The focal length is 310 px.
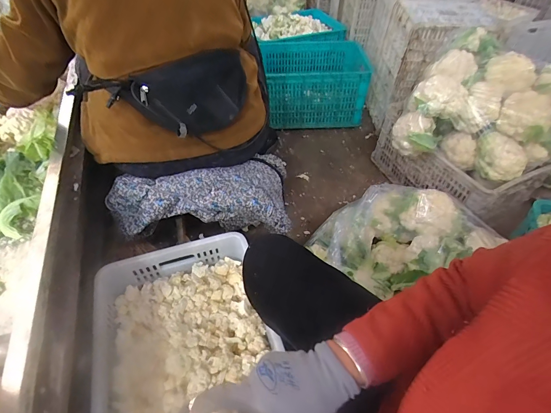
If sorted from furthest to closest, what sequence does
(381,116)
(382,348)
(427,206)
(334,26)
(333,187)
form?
1. (334,26)
2. (381,116)
3. (333,187)
4. (427,206)
5. (382,348)

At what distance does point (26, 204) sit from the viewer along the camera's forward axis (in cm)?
66.2

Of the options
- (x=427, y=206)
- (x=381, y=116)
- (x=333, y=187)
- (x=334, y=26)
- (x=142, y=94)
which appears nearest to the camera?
(x=142, y=94)

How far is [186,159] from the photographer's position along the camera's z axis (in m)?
0.74

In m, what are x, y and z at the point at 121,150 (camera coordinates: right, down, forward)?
(-0.350, -0.126, 0.713)

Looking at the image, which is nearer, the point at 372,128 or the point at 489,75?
the point at 489,75

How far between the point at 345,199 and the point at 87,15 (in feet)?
3.17

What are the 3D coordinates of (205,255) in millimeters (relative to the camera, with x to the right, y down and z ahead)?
(-180, 125, 806)

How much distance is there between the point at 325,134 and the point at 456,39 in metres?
0.62

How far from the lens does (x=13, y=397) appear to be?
40.0 cm

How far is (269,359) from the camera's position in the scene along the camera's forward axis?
33.3 centimetres

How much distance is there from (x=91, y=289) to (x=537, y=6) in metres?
2.59

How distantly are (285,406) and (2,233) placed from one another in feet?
2.23

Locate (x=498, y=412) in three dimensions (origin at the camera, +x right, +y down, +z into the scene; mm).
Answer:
(135, 124, 189)

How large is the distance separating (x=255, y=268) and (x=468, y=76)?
35.80 inches

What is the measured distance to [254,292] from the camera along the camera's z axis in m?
0.51

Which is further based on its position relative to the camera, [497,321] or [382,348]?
[382,348]

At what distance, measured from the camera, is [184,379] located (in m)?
0.61

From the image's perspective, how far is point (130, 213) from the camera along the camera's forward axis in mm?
762

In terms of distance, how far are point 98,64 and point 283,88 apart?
0.88 meters

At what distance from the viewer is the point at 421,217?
0.89m

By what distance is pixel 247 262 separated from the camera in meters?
0.52

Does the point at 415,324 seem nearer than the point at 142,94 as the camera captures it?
Yes
